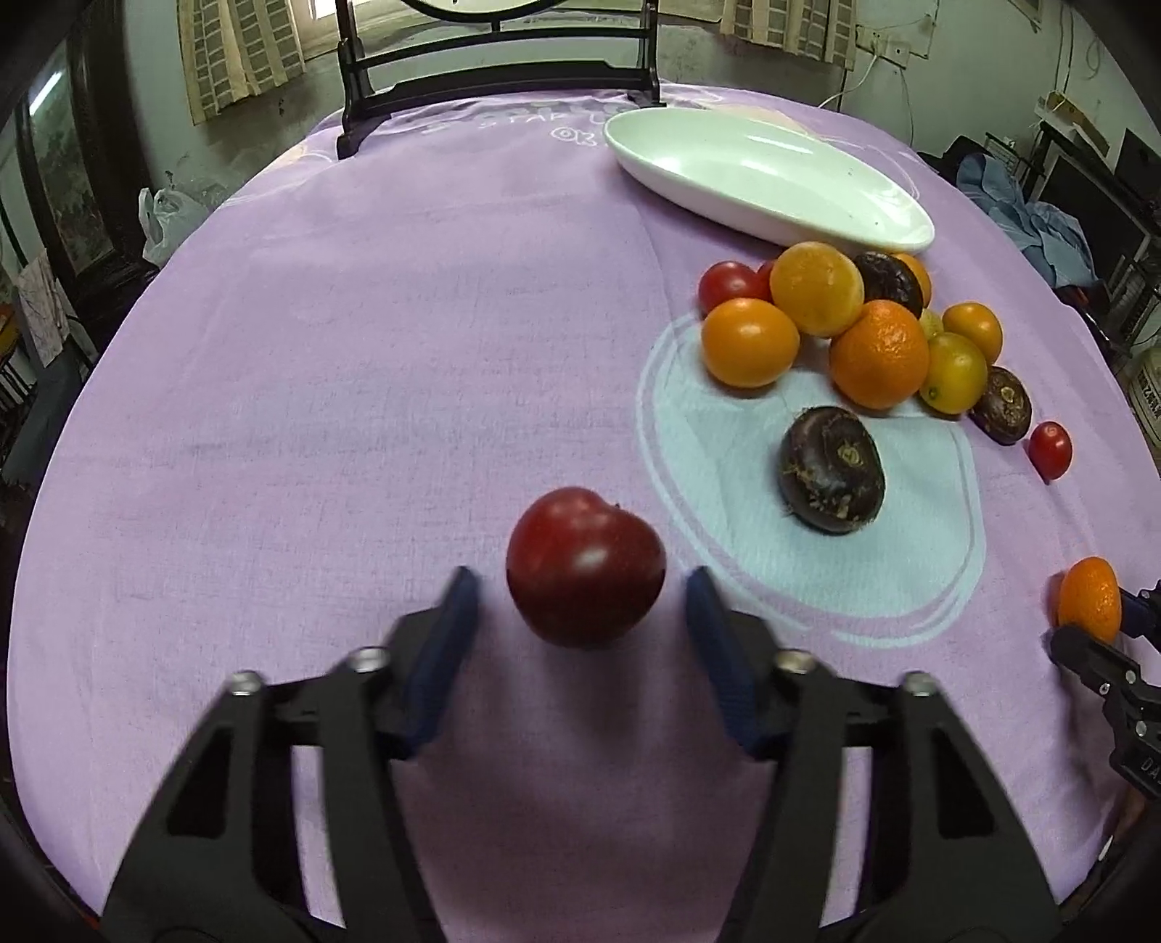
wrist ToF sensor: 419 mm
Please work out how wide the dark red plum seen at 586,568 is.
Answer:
Roughly 0.037 metres.
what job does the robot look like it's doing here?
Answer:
It seems to be picking up pieces of produce from the table, perhaps to put them in the dish.
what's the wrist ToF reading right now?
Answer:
The wrist ToF sensor reads 419 mm.
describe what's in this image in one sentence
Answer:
A black two-fingered gripper is open around a dark red round fruit or tomato on a purple cloth, with orange, yellow, red and dark brown produce, an empty white oval dish and a second gripper holding an orange item to the right.
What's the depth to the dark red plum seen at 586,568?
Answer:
Close to 0.092 metres.
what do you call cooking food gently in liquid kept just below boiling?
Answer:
Simmering
